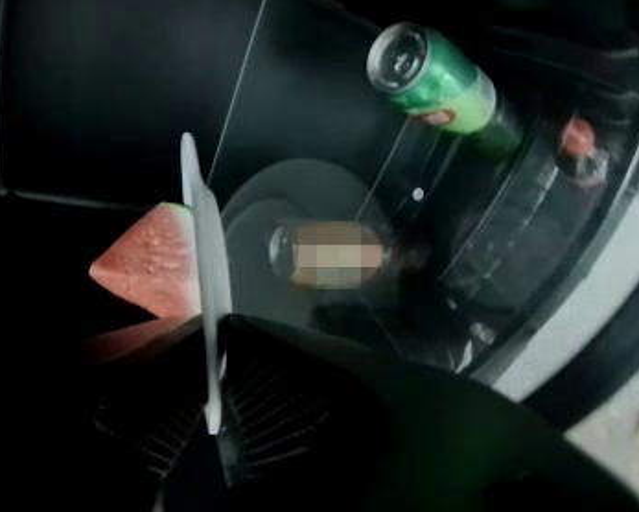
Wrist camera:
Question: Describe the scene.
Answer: A dark, glossy surface holds a green can, a clear item with a pixelated middle, and a small red item near the curved edge. On the left, a pinkish-red watermelon wedge sits beside a thin, pale upright object. Dark ribbed parts, likely the gripper, fill the bottom of the view.

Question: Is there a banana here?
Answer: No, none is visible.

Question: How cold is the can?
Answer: The photo can't show the can's temperature.

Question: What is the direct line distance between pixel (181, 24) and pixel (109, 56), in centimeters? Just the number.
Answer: 7.2

